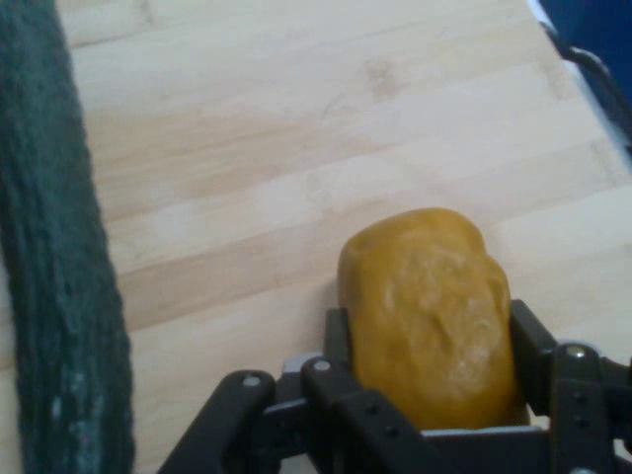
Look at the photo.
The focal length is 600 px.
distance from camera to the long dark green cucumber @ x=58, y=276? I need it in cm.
The depth is 18.3 cm.

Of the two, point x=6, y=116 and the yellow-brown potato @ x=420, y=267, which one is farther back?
Point x=6, y=116 is deeper.

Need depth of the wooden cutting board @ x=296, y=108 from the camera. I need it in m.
Roughly 0.260 m.

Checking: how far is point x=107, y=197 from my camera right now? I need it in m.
About 0.238 m.

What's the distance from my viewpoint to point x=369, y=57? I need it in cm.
About 27.4 cm.

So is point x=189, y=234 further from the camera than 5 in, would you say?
Yes.

